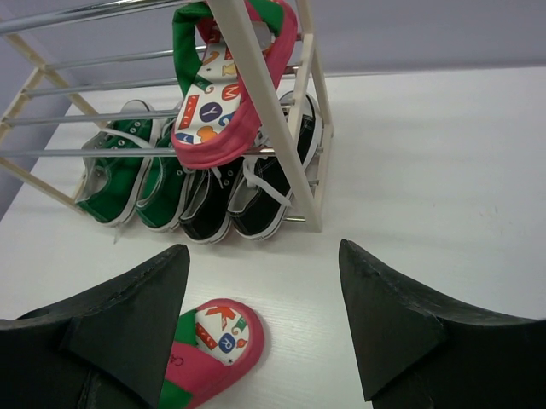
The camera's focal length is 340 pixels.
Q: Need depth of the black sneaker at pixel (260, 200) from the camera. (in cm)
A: Approximately 43.2 cm
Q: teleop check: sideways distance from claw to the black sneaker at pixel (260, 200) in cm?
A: Left by 1.2 cm
